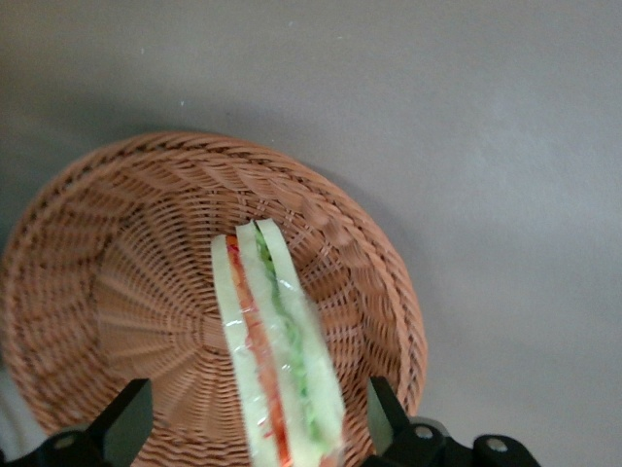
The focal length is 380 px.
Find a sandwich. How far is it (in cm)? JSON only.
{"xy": [276, 361], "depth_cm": 19.6}
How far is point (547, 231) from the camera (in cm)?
26.0
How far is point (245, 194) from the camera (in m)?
0.262
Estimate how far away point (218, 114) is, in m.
0.260
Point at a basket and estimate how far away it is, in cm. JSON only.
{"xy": [117, 293], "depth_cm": 29.3}
